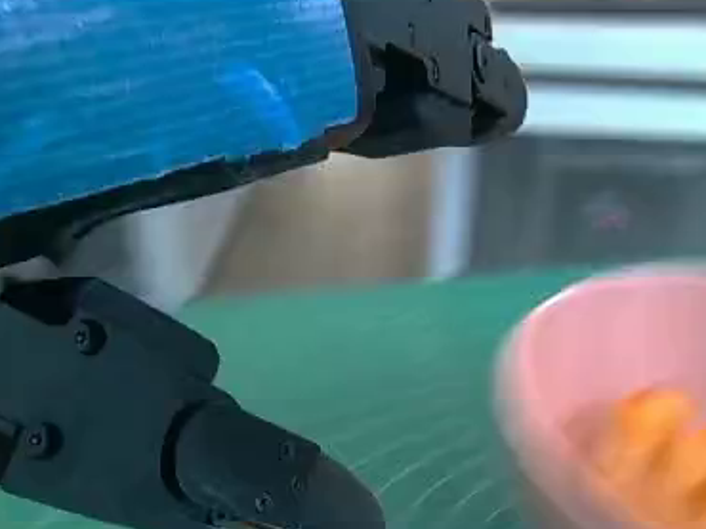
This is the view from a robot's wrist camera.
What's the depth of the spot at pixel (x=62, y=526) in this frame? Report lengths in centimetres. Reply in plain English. The distance from the camera to the spot at pixel (x=62, y=526) is 32.1 cm.
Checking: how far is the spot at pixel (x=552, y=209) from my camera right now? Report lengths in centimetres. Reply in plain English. The depth of the spot at pixel (x=552, y=209) is 142.4 cm.
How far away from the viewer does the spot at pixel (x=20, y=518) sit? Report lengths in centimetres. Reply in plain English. The spot at pixel (x=20, y=518) lies at roughly 32.5 cm from the camera.
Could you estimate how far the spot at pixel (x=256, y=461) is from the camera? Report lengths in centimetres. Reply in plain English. Measured from the camera, the spot at pixel (x=256, y=461) is 10.1 cm away.
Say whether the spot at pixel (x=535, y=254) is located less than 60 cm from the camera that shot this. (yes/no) no
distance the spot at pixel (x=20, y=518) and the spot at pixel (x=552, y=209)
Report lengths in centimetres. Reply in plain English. The distance of the spot at pixel (x=20, y=518) from the spot at pixel (x=552, y=209) is about 123.7 cm.
